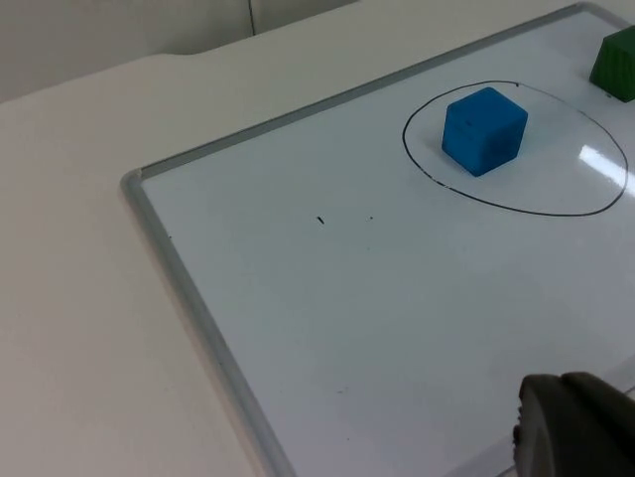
Determine if the green cube near (x=613, y=70) sits right or left of the blue cube near (x=486, y=123) in the picture. Answer: right
Would you say the blue cube near (x=486, y=123) is wider than 180 mm? Answer yes or no. Answer: no
